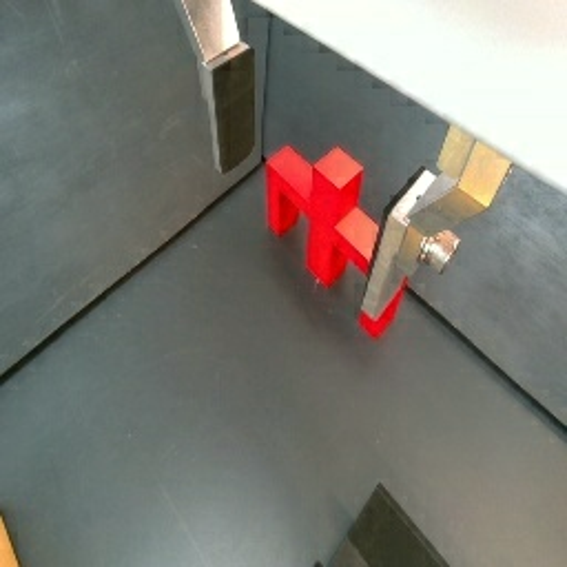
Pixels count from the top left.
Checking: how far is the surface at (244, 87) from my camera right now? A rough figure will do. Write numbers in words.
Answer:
one hundred fifty-seven millimetres
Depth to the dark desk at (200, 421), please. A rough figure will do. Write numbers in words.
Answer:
two hundred ninety-four millimetres
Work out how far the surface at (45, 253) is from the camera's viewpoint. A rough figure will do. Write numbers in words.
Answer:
three hundred eighteen millimetres
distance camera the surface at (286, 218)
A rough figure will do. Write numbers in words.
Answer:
three hundred eighty-three millimetres
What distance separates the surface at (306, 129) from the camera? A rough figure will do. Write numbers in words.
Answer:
four hundred fourteen millimetres
